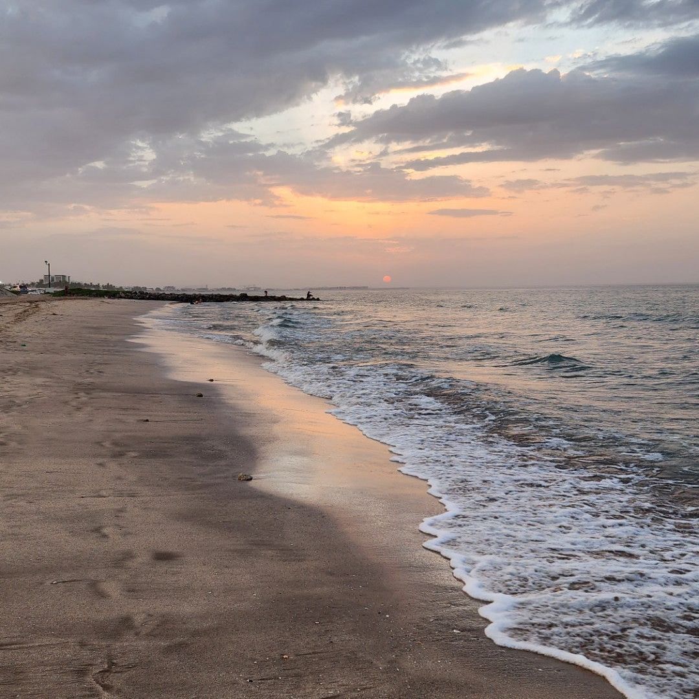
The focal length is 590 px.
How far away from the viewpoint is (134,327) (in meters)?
27.0

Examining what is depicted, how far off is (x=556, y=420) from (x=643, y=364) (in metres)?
8.81

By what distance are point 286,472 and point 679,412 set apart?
7286 mm

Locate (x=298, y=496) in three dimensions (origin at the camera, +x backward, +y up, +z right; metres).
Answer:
(-5.34, -1.33, -0.46)

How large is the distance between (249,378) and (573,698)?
11.0 m

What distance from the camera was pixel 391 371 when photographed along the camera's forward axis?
14773 mm

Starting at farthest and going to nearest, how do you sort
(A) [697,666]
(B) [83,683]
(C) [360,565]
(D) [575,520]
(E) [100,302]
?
(E) [100,302] → (D) [575,520] → (C) [360,565] → (A) [697,666] → (B) [83,683]

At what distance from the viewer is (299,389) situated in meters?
12.2

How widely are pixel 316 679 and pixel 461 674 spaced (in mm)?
691

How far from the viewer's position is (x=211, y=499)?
505cm

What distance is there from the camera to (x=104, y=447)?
6.38m

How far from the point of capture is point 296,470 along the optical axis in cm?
619

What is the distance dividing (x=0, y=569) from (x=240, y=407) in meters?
6.09

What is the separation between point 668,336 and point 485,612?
2561 cm

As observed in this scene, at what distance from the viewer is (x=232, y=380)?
12.6 m

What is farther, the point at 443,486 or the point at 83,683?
the point at 443,486

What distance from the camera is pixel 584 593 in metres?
3.73

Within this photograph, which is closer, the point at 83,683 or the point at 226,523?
the point at 83,683

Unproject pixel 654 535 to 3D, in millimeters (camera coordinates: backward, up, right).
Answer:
(-4781, -1512, 2479)

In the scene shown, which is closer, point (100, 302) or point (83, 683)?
point (83, 683)

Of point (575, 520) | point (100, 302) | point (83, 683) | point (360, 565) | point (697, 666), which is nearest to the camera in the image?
point (83, 683)

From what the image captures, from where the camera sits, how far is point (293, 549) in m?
4.13

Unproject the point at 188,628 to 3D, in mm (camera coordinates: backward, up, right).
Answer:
(-2994, -1417, -818)
